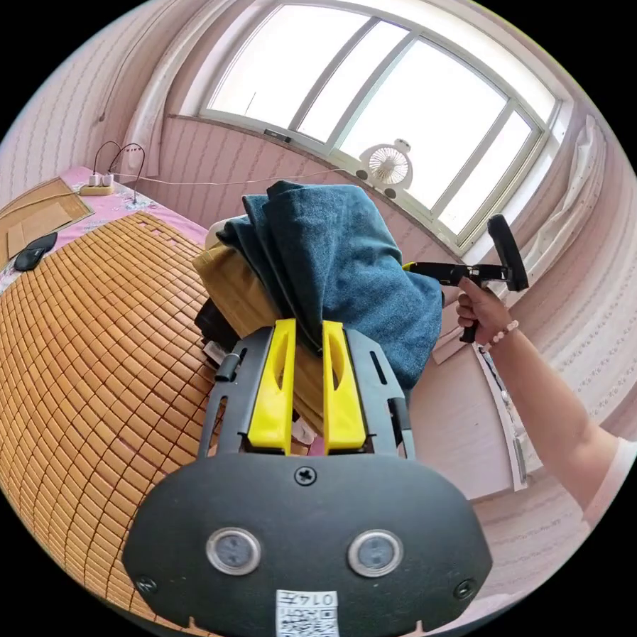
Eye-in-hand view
More than 20 cm between the camera and pixel x=154, y=292? Format: JSON
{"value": true}
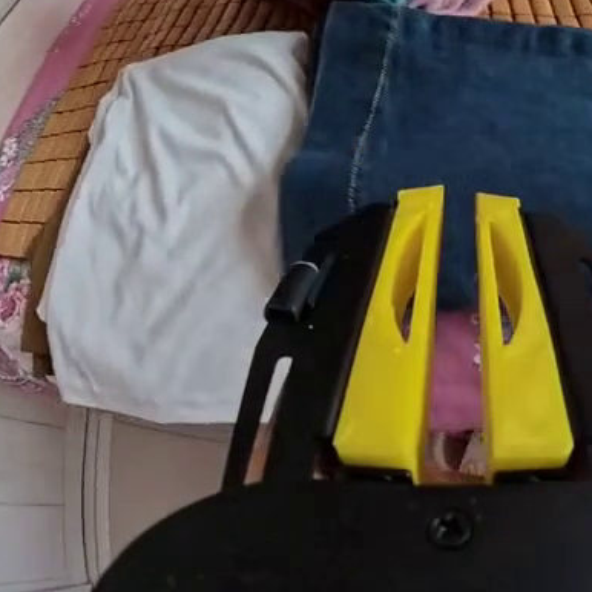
More than 24 cm between the camera and the white cloth at x=171, y=206? Format: JSON
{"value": true}
